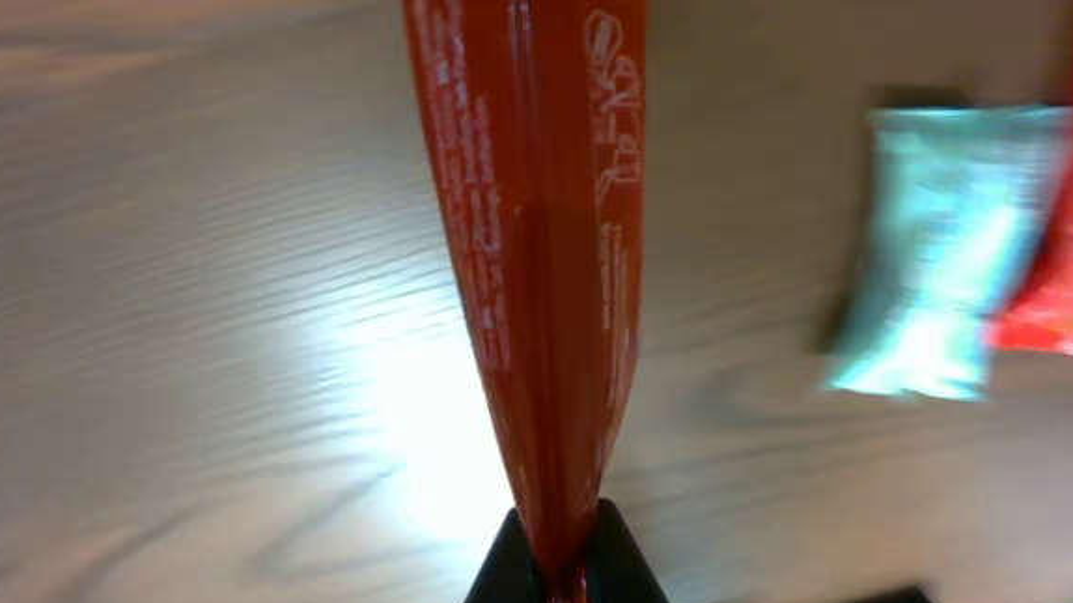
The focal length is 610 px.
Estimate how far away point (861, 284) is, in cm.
27.4
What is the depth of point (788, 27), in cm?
22.2
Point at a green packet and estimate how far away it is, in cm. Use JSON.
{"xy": [969, 161], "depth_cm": 23.4}
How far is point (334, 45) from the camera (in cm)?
20.6
